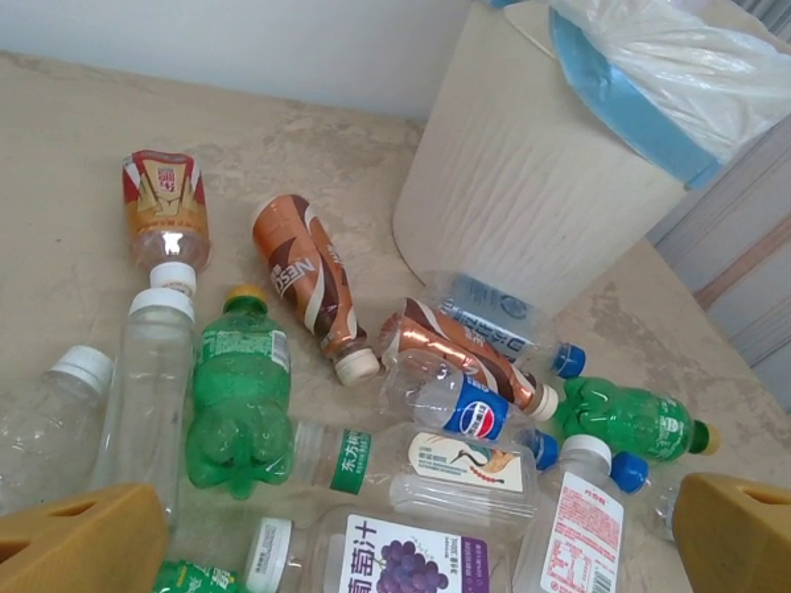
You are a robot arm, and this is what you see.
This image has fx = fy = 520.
Determine whether the green bottle near (237, 396) must be displaced right or left in the image frame to align with the gripper. -> Right
Is the hand placed to the left of the grape-label bottle near (388, 581)? Write 1 for yes and 0 for no. -> 0
With respect to the grape-label bottle near (388, 581), does the green bottle near (237, 396) appear down or up in the frame? -> Up
Would the fingertips end up beyond the grape-label bottle near (388, 581) if the gripper moved forward exactly 280mm? Write 1 for yes and 0 for no. -> 1
